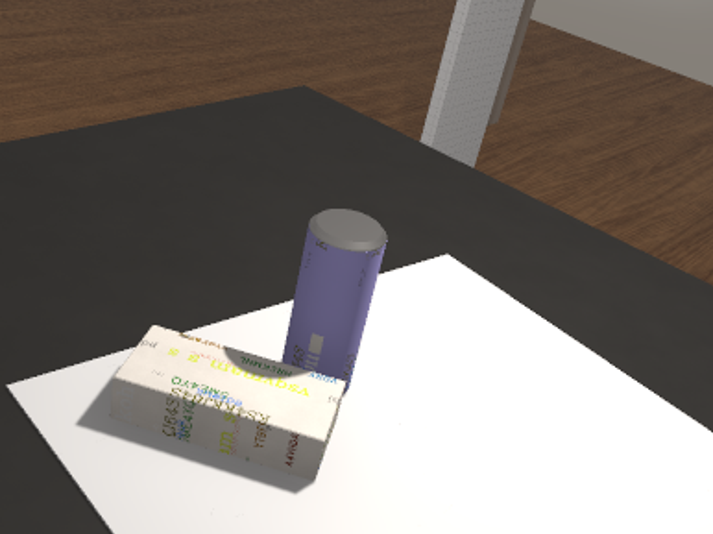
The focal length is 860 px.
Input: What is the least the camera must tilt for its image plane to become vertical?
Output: 30°.
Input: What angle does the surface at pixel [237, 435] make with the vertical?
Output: 0°.
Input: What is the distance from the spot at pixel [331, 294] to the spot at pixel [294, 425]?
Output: 90mm.
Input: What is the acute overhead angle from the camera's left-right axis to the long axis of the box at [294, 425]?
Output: 11°.
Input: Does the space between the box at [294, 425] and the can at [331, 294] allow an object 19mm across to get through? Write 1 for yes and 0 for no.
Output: 0
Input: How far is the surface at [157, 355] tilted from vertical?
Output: 90°.
